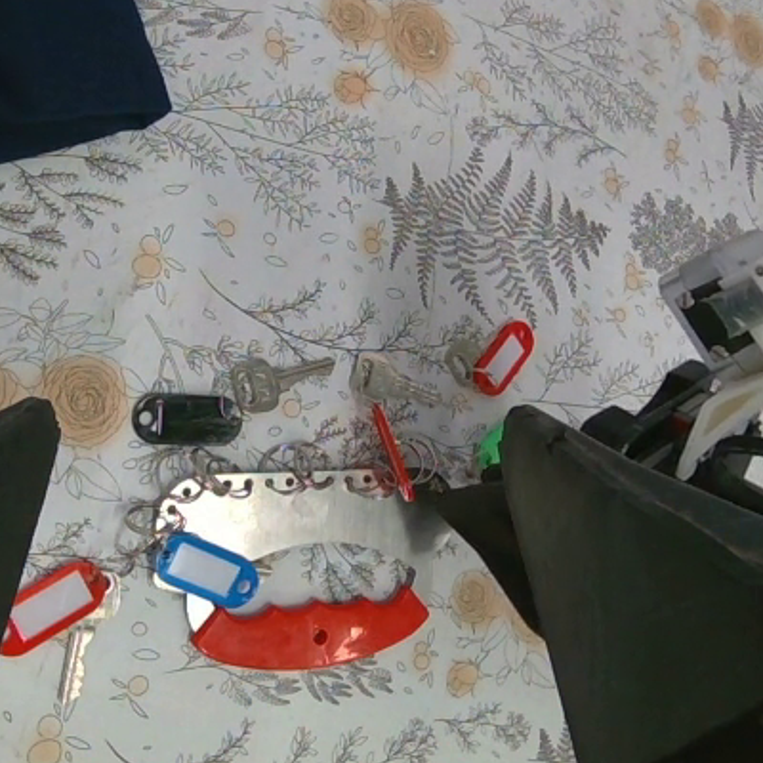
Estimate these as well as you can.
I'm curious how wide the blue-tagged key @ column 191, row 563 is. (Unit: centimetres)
roughly 2.2 centimetres
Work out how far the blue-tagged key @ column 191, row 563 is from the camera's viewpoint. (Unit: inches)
roughly 12.3 inches
